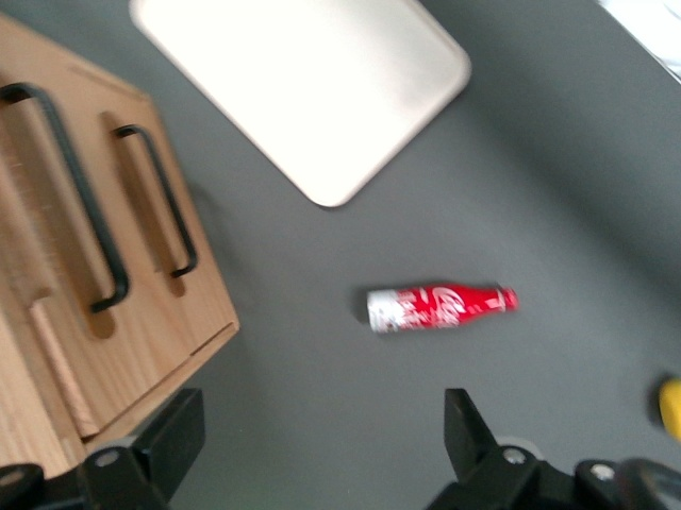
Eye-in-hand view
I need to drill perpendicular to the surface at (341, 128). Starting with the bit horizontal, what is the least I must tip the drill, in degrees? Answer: Around 90 deg
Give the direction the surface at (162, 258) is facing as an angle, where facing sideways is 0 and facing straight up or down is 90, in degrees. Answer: Around 1 deg
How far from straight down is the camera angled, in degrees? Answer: Around 8 deg
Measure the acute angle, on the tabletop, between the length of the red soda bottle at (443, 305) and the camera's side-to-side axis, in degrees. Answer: Around 6 deg
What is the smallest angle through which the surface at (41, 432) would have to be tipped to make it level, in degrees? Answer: Around 2 deg
